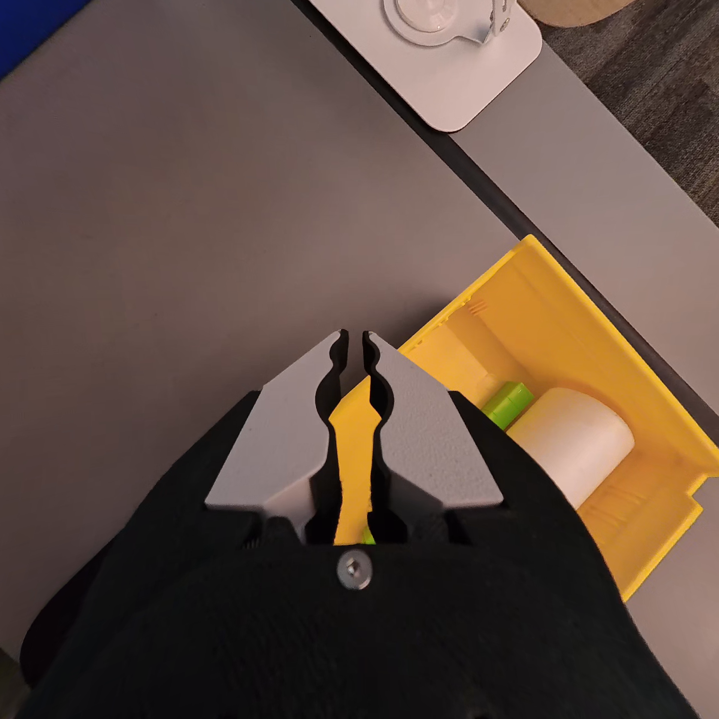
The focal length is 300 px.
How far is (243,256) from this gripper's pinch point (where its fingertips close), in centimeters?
18.6

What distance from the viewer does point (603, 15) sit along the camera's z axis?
17.0 cm

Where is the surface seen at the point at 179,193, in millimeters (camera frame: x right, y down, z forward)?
(-166, -153, 278)

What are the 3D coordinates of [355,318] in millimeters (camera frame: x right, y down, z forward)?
(-4, -39, 288)

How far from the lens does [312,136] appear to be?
29.3 cm

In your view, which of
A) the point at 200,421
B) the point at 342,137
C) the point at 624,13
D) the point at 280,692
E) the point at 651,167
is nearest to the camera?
the point at 280,692

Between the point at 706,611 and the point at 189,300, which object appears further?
the point at 706,611

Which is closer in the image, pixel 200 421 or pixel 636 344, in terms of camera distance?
pixel 200 421

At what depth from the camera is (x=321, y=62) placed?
297 mm

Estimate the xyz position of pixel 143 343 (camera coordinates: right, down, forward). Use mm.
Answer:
(-192, -15, 269)

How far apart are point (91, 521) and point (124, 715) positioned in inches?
12.26

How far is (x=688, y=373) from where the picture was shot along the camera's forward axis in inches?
12.50

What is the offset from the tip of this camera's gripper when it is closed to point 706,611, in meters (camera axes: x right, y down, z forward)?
(0.353, 0.268, 0.153)

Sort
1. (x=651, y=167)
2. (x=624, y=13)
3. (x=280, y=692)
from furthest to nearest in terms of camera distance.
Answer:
(x=624, y=13)
(x=651, y=167)
(x=280, y=692)

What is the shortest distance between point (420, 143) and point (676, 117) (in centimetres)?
161.9

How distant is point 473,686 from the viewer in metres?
0.04

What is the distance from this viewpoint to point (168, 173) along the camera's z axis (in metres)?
0.28

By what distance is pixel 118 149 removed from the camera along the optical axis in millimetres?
275

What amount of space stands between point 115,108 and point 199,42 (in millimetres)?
101

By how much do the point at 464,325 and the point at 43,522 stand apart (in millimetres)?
408

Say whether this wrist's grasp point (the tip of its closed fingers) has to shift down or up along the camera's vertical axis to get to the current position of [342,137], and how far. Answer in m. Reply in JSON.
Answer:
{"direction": "up", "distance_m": 0.204}

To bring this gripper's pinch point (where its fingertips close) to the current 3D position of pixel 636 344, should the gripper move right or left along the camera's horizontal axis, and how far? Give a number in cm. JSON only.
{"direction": "right", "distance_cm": 29.0}

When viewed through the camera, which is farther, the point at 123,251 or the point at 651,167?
the point at 651,167

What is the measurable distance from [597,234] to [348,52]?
0.31 metres

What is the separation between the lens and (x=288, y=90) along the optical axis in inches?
11.52

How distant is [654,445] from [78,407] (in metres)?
0.47

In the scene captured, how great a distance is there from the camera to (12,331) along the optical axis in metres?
0.26
